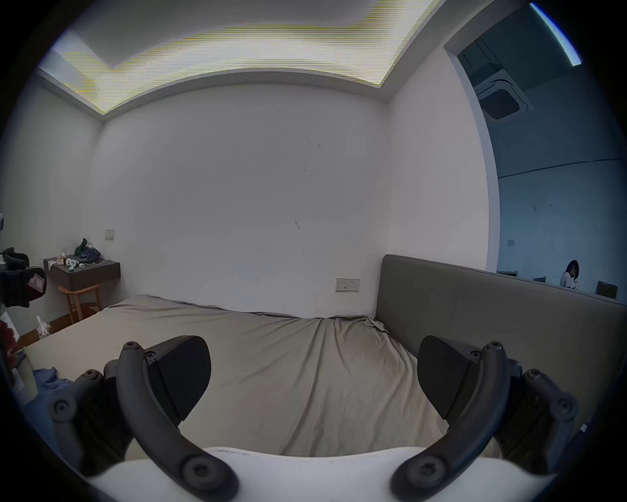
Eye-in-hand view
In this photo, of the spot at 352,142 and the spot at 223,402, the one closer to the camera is the spot at 223,402.
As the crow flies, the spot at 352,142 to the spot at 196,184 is 1.21 m.
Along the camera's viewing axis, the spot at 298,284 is 1.28 m out.
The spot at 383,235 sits 1.32 m from the camera.
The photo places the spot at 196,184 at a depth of 1.12 m.
